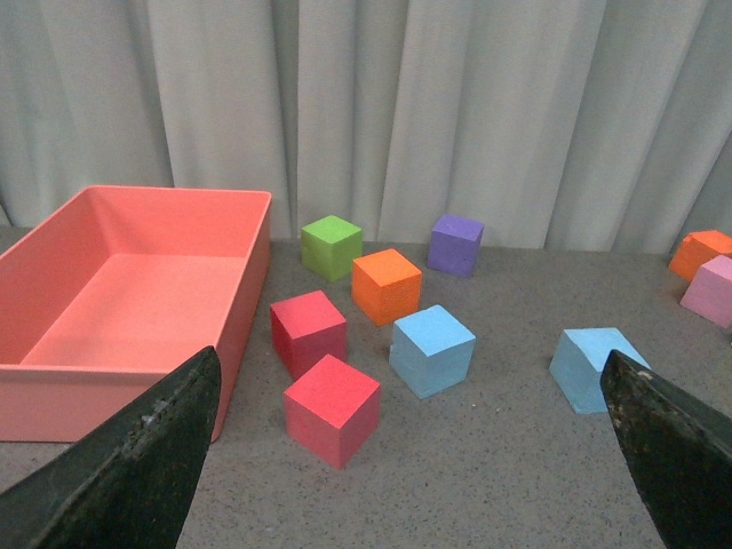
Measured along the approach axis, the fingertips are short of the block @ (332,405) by 19.1 cm.
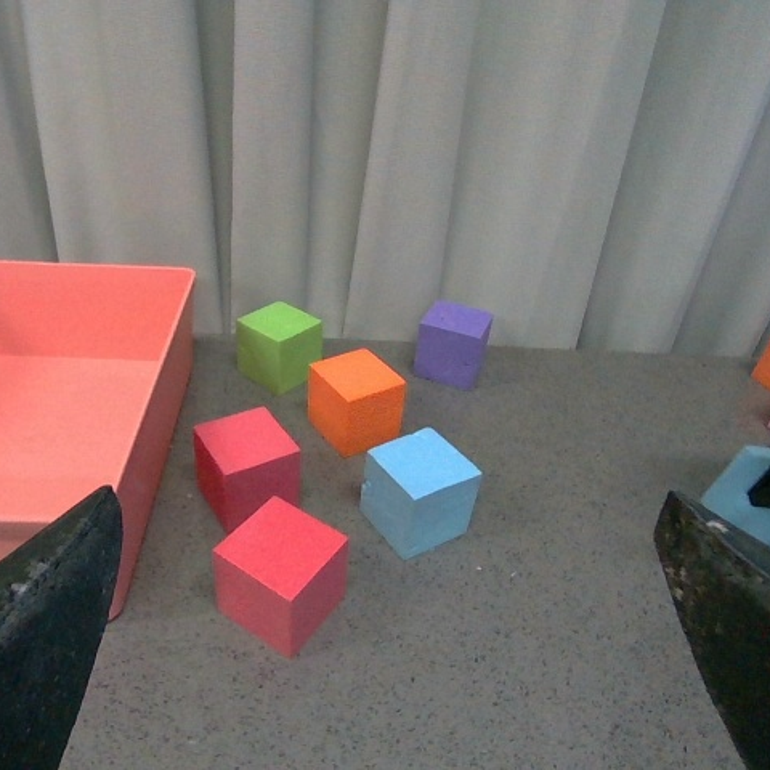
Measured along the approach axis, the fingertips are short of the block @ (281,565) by 19.4 cm.
